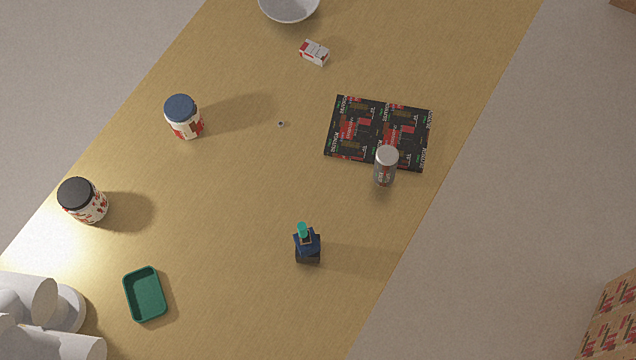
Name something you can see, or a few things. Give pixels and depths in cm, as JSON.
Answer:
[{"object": "cube", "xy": [307, 247], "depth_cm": 130.8}, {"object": "jar", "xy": [82, 199], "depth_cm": 136.7}]

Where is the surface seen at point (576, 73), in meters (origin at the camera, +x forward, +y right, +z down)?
(2.530, 1.089, -0.447)

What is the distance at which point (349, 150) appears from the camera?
148.8 cm

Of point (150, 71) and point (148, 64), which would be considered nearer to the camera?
point (150, 71)

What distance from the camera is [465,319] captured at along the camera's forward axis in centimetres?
215.7

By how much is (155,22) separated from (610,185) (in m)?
2.04

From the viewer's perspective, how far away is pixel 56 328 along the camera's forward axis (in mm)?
1327

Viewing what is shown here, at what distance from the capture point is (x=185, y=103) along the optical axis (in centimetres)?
145.6

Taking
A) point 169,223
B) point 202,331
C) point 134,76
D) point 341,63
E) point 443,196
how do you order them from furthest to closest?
point 134,76 → point 443,196 → point 341,63 → point 169,223 → point 202,331

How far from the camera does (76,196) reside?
137.1 cm

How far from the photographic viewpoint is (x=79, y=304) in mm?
1346

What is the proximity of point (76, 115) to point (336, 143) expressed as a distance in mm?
1500

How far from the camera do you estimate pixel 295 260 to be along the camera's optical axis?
4.601ft

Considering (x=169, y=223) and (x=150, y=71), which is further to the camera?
(x=150, y=71)

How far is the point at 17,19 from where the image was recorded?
9.010ft

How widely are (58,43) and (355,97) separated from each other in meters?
1.75

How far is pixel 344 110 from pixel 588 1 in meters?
1.72

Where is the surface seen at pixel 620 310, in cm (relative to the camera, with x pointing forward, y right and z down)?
(188.9, 95.2, 41.2)
